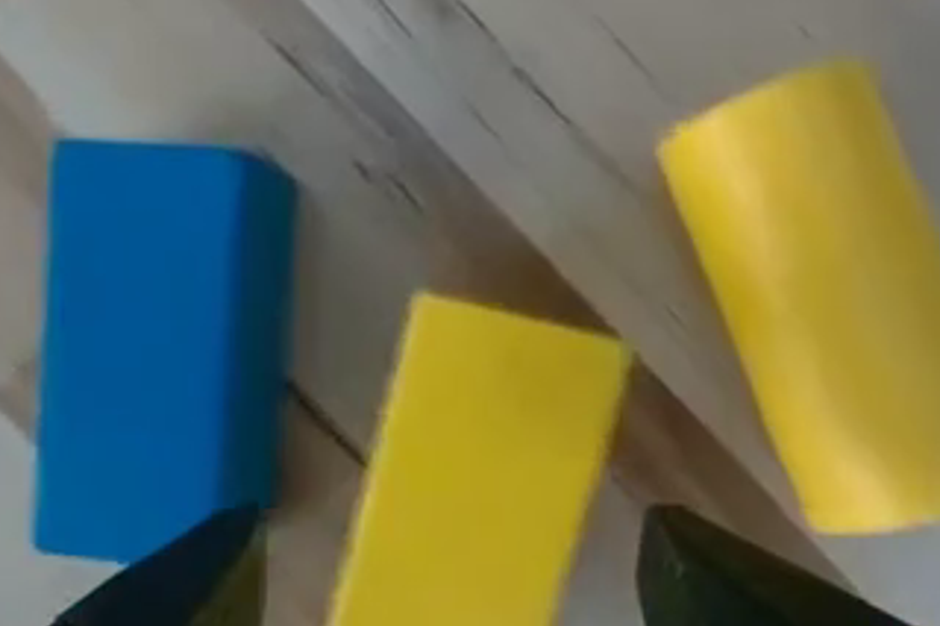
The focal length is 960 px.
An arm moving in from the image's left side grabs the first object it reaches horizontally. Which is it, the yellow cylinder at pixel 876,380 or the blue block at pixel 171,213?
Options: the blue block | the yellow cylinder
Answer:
the blue block
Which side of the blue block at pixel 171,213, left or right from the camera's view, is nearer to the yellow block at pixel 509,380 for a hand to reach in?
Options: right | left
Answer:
right
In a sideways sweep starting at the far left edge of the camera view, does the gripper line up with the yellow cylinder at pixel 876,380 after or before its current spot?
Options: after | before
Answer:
after
